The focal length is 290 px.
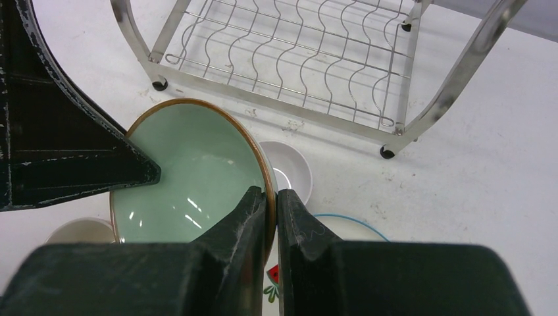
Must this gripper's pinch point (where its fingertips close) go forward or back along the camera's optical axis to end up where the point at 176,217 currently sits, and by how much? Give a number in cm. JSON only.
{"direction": "forward", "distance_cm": 4.5}

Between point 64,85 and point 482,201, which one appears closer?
point 64,85

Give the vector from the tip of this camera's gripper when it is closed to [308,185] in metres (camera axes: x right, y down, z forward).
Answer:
(0.045, 0.018, 0.226)

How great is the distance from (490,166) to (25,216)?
69.7cm

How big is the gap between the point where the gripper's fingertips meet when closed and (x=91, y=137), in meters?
0.101

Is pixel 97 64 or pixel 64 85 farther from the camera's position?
pixel 97 64

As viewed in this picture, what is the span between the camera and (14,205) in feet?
0.438

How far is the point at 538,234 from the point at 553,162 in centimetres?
13.1

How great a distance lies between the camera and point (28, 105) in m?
0.127

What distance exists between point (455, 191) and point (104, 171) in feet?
1.539

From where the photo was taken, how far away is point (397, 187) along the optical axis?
435 mm

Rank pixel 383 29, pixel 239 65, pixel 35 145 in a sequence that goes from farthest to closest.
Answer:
pixel 383 29 > pixel 239 65 > pixel 35 145

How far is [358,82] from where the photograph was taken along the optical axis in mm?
488

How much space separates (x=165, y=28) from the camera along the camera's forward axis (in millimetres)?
421

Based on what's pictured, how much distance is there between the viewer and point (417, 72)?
1.655 ft

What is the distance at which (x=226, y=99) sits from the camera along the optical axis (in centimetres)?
46.1

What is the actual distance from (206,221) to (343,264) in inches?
6.76

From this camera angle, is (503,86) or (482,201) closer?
(482,201)

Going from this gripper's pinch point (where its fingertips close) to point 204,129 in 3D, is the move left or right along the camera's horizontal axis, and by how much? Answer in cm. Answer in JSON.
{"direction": "left", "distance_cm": 4.0}

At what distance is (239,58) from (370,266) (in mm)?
495

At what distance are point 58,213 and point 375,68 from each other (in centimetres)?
54.0

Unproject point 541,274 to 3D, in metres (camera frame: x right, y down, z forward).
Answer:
(0.382, 0.168, 0.408)

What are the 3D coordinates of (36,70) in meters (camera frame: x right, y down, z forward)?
(-0.106, -0.038, 0.124)

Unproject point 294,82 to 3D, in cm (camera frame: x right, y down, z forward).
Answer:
(2.9, -12.6, 47.9)

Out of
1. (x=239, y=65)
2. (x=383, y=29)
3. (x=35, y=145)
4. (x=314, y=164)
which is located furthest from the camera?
(x=383, y=29)

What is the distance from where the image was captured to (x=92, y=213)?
1.286ft

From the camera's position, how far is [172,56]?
0.473 m
